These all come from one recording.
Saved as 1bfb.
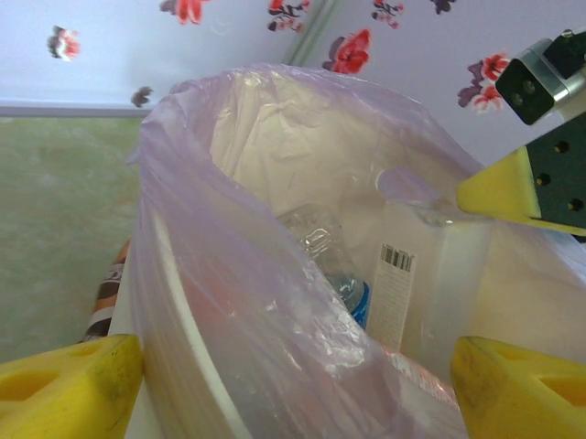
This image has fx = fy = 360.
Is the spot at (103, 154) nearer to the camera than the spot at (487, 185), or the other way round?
The spot at (487, 185).
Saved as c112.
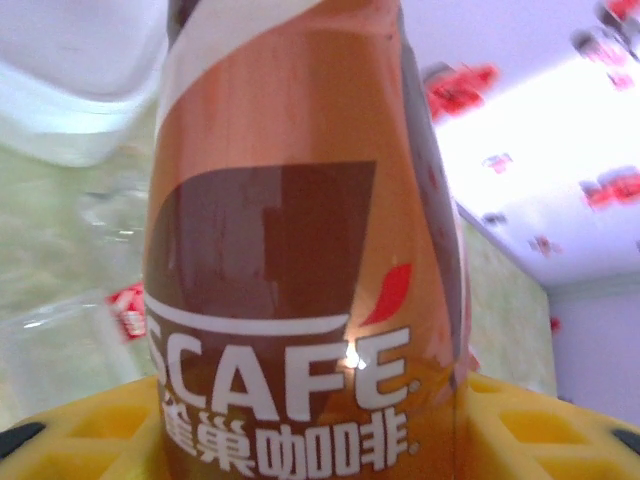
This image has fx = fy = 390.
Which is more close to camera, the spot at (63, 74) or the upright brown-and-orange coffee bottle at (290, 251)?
The upright brown-and-orange coffee bottle at (290, 251).
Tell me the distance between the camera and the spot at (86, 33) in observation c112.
Approx. 0.225 m.
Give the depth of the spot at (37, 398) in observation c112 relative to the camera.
Approx. 0.208 m.
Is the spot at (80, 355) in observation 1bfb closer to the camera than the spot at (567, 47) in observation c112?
Yes.
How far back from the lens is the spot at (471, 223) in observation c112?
Approx. 0.701 m.
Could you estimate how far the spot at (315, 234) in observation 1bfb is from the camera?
Approx. 0.280 m.
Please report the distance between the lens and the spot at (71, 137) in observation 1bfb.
Approx. 0.497 m.
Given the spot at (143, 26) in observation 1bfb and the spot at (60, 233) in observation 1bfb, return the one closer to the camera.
The spot at (60, 233) in observation 1bfb.
